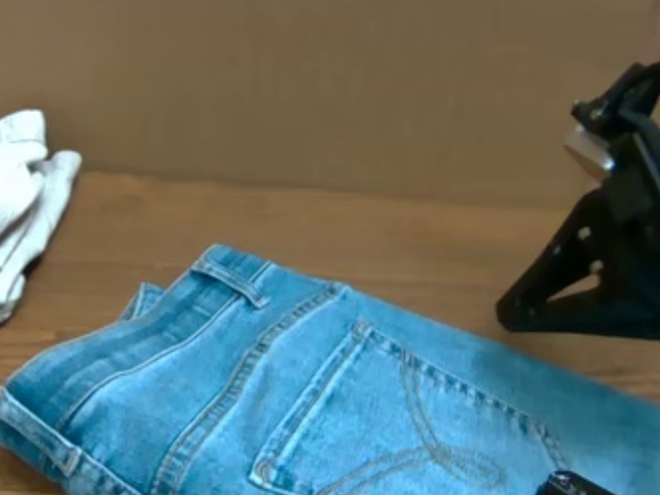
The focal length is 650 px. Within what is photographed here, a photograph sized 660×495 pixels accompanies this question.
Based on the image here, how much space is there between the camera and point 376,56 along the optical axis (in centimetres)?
57.6

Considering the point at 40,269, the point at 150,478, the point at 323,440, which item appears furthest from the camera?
the point at 40,269

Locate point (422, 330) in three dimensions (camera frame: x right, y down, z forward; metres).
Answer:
(0.054, 0.051, 0.402)

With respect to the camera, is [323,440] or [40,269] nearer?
[323,440]

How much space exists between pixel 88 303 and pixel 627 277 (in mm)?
304

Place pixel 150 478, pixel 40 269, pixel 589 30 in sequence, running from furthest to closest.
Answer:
1. pixel 589 30
2. pixel 40 269
3. pixel 150 478

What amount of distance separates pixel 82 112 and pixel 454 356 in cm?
38.8

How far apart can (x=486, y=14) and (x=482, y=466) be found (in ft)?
1.303

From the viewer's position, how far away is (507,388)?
1.227 feet

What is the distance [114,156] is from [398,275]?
0.285 metres

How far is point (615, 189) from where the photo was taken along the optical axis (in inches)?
12.38

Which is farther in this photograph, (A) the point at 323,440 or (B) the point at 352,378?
(B) the point at 352,378

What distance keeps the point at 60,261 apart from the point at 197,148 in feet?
0.643

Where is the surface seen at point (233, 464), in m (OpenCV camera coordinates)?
(-0.042, 0.093, 0.271)

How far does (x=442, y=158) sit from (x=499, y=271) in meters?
0.142

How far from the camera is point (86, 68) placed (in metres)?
0.542

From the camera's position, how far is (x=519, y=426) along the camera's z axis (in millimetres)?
349

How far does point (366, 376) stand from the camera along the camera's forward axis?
35.1 centimetres

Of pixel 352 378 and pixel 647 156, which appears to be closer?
pixel 647 156

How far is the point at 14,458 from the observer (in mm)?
285

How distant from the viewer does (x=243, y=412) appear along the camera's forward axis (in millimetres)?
301

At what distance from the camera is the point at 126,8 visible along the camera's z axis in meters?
0.524

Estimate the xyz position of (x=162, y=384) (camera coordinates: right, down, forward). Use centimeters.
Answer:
(-8.0, 6.5, 29.8)
